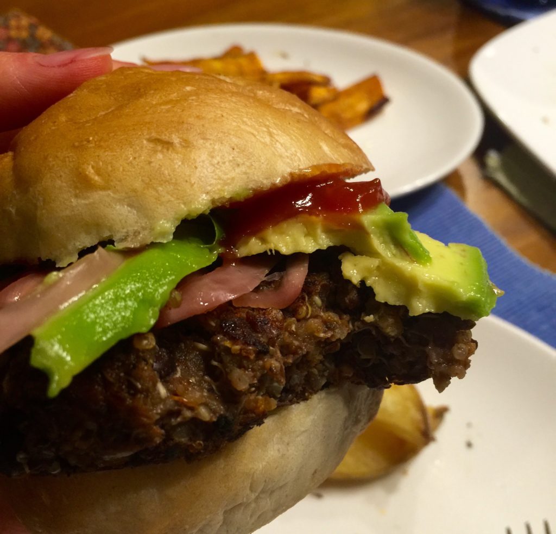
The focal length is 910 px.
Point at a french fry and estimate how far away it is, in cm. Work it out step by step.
Pixel: (390, 435)
Opposite edges: (331, 479), (423, 404)
Size in the image = √((423 - 331)² + (479 - 404)²) = 119 px
Real size ≈ 4.8 cm
Depth = focal length · real size / size in the image = 910 · 4.8 / 119 = 36.7 cm
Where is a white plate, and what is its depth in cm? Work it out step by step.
Pixel: (347, 57)
Opposite edges: (119, 43), (478, 138)
Size in the image = √((478 - 119)² + (138 - 43)²) = 371 px
Real size ≈ 23.3 cm
Depth = focal length · real size / size in the image = 910 · 23.3 / 371 = 57.2 cm
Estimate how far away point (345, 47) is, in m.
0.610
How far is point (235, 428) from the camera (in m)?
0.291
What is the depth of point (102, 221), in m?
0.280
